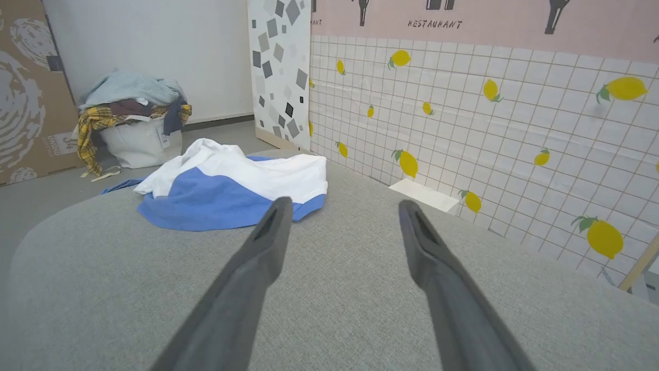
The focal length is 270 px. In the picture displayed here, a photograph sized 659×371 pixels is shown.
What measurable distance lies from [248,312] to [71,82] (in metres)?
1.936

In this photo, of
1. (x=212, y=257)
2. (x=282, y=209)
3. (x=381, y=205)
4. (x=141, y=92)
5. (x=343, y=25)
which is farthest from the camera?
(x=141, y=92)

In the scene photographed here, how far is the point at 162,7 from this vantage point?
59.10 inches

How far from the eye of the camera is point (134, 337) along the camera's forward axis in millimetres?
239

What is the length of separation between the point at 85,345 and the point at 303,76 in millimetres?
1240

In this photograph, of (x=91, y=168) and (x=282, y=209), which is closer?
(x=282, y=209)

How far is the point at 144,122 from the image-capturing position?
1.268m

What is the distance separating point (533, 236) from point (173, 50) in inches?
80.18

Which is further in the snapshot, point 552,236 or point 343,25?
point 343,25

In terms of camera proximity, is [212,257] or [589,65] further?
[589,65]

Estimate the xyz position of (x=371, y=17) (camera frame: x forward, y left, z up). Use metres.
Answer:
(0.932, -0.150, 0.598)

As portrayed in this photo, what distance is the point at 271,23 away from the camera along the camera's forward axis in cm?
132.2

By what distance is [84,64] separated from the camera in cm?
136.6

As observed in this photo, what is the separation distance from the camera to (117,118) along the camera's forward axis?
119.3 centimetres

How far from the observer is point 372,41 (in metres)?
0.960

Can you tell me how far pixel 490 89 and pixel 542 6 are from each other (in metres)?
0.218

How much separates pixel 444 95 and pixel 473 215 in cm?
40.6

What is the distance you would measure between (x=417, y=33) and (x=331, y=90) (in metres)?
0.441

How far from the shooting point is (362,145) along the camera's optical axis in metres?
1.151

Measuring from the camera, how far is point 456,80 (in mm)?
802

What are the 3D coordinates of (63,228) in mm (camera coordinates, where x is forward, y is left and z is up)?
(390, 394, -63)

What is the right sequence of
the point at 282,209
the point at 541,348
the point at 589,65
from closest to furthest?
1. the point at 282,209
2. the point at 541,348
3. the point at 589,65

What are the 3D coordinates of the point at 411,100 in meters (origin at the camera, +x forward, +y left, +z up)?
(0.927, -0.289, 0.298)
